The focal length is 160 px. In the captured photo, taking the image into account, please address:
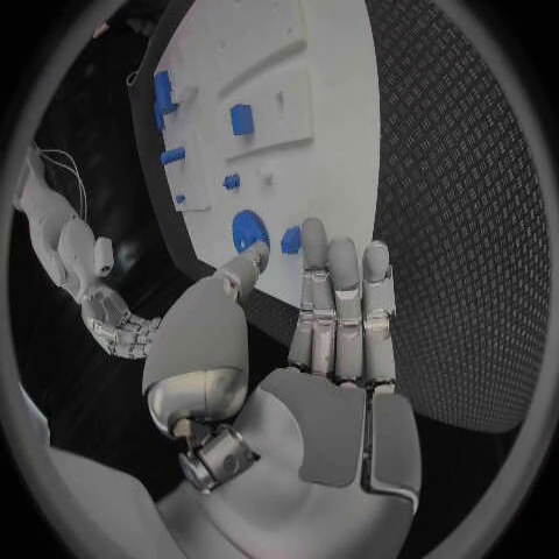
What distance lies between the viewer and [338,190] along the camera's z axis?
4.57 inches

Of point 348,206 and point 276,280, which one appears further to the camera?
point 276,280

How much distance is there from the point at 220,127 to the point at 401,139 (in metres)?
0.181

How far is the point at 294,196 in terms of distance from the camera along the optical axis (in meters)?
0.142

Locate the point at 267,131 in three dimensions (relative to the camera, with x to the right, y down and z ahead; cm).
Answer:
(-1.3, -10.5, 11.7)

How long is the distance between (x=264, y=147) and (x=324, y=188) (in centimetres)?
6.7

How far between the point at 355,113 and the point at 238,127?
9.7 centimetres

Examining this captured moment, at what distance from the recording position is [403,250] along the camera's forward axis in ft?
0.358

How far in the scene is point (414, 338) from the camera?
0.430 feet

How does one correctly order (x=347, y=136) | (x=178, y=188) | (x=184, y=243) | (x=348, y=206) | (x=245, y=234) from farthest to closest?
(x=184, y=243) → (x=178, y=188) → (x=245, y=234) → (x=348, y=206) → (x=347, y=136)

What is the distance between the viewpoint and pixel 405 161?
80mm

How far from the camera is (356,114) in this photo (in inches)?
3.19

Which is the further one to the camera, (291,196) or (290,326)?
(290,326)

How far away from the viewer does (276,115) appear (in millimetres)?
106

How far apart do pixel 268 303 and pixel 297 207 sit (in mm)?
149

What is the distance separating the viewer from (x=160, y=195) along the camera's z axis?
38.1 centimetres

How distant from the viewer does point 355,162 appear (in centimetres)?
9.8

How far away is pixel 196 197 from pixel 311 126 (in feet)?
0.688

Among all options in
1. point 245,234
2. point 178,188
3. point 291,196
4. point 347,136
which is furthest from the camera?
point 178,188

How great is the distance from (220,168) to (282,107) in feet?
0.366

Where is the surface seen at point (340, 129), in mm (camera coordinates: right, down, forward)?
(43, -88, 93)

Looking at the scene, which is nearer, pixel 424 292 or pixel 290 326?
pixel 424 292

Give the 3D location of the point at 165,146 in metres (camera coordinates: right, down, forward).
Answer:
(-0.245, -0.226, 0.238)
